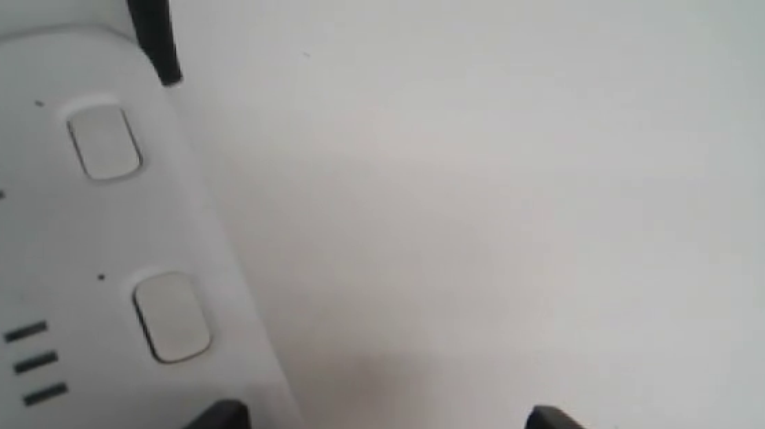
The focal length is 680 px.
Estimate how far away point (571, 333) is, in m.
0.17
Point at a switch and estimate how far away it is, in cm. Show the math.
Location: (172, 315)
Opposite edges: (158, 275), (186, 360)
Apparent span = √((186 - 158)² + (360 - 275)²) = 89 px
Real span ≈ 1.7 cm
Depth = focal length × real span / apparent span = 680 × 1.7 / 89 = 13.0 cm
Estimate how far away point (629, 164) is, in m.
0.18
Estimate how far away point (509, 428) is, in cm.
15.9
